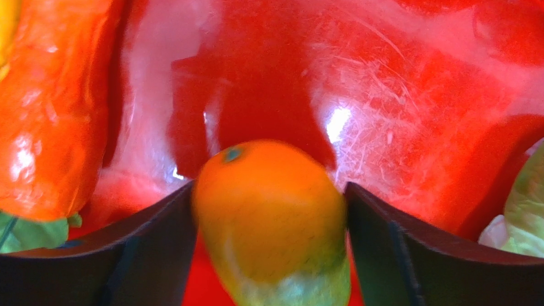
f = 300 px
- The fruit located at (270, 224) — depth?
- 11.1 centimetres
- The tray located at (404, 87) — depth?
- 14.5 centimetres
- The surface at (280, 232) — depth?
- 11.1 centimetres
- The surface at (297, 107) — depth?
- 14.5 centimetres
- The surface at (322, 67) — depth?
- 13.7 centimetres
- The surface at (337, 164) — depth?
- 16.0 centimetres
